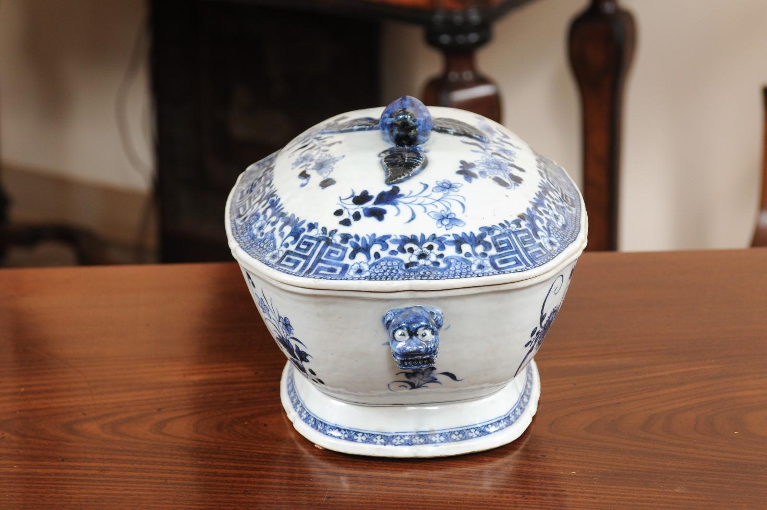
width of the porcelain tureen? ~9.2 inches
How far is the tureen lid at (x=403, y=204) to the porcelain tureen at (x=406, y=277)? ~2.1 inches
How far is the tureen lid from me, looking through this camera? ~34.7 inches
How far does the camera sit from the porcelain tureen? ~33.8 inches
